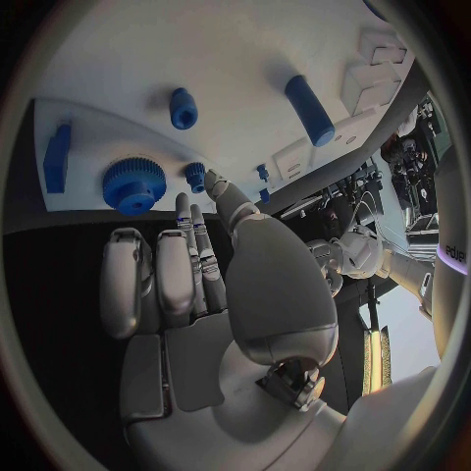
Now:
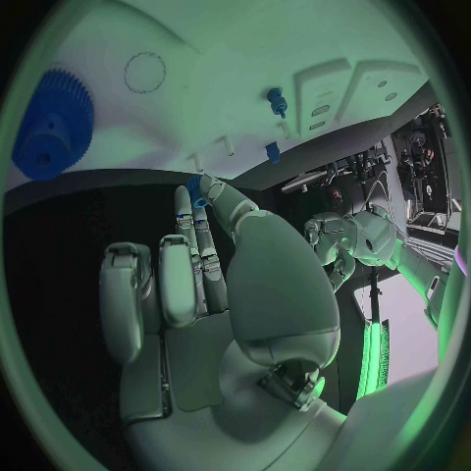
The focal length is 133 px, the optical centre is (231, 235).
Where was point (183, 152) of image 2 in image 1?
[203, 202]
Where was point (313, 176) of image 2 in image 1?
[309, 201]
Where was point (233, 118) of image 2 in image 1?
[235, 182]
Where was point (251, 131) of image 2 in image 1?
[248, 186]
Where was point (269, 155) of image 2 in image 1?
[262, 197]
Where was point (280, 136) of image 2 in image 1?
[268, 185]
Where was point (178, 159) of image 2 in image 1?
[199, 206]
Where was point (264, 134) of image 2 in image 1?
[257, 186]
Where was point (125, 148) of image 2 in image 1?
[169, 201]
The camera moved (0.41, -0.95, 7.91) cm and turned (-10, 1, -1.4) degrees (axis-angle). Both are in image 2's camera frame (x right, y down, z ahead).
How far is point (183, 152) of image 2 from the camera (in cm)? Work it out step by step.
Match in image 1: (203, 202)
Lens distortion: too large to triangulate
Estimated depth ~ 13.7 cm
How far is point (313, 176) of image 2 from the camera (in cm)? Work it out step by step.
Match in image 1: (309, 201)
Lens distortion: too large to triangulate
Estimated depth ~ 126.9 cm
